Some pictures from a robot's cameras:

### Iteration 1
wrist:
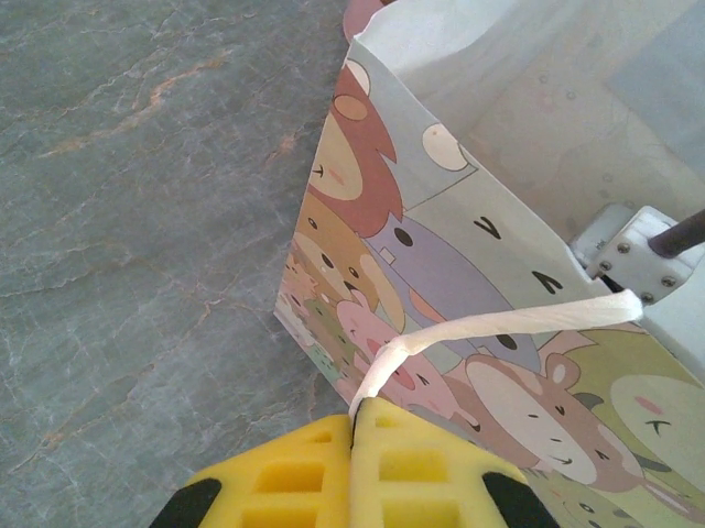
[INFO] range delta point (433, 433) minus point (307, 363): -249 mm
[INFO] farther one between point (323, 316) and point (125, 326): Point (125, 326)

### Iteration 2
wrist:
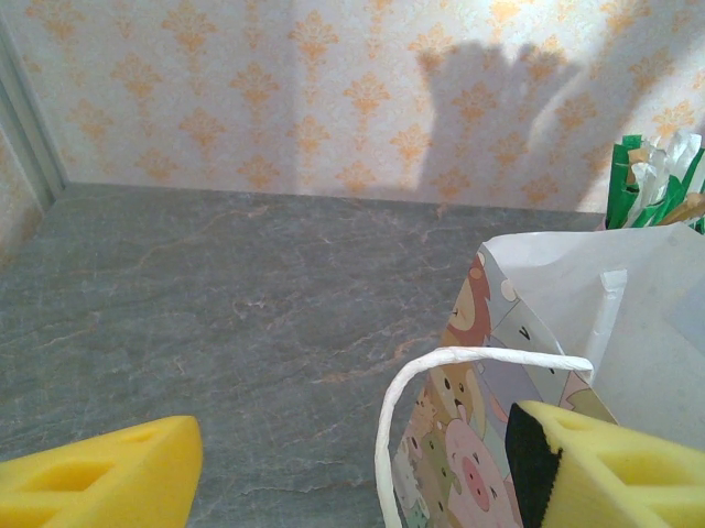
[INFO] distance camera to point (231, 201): 625 mm
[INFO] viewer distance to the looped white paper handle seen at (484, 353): 156 mm
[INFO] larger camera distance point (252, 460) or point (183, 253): Point (183, 253)
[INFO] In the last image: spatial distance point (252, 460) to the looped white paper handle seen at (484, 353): 287 mm
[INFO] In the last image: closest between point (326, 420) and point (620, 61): Point (326, 420)
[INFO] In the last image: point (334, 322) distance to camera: 487 mm
